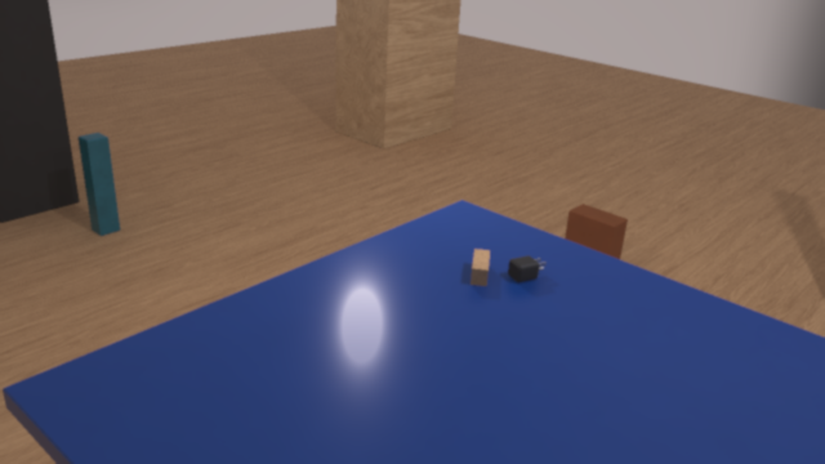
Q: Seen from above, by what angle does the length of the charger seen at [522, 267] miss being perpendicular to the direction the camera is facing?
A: ~27 degrees
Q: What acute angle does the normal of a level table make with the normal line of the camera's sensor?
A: ~65 degrees
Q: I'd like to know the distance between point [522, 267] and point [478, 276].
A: ~66 mm
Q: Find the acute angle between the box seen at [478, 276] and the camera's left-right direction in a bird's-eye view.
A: ~82 degrees
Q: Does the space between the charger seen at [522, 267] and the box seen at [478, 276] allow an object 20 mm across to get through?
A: yes
